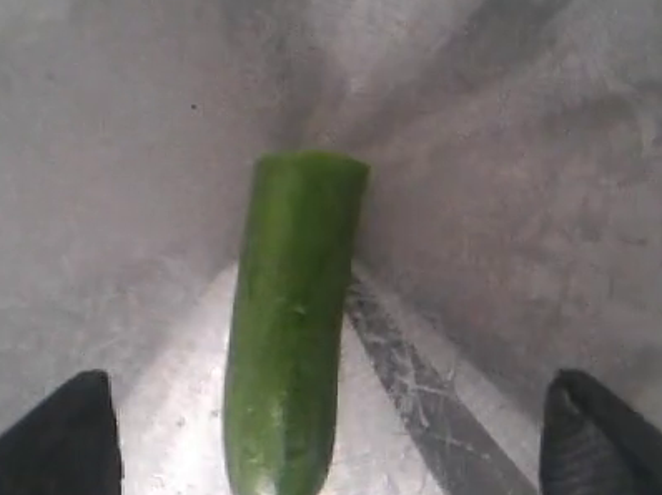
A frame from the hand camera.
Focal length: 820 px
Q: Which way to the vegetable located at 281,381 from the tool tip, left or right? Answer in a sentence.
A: Relative to my fingers, the vegetable located at 281,381 is on my left.
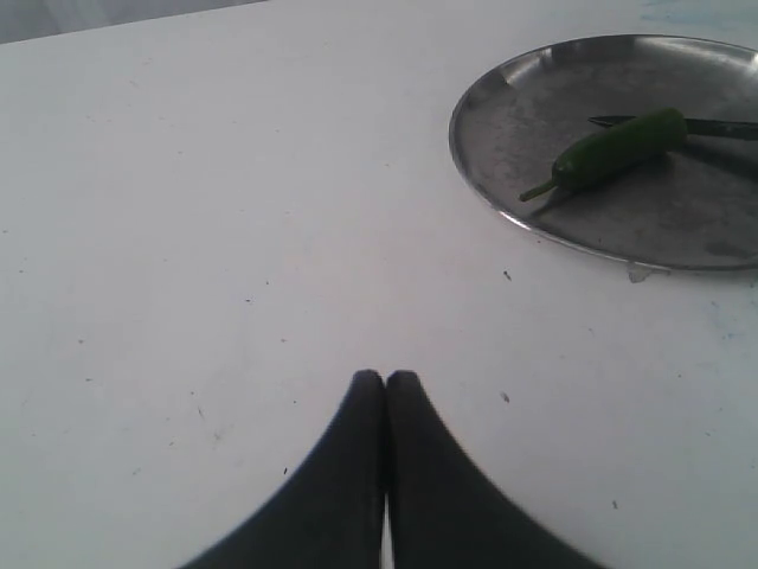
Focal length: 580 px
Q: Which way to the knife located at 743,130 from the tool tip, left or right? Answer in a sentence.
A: Relative to my fingers, the knife located at 743,130 is on my right.
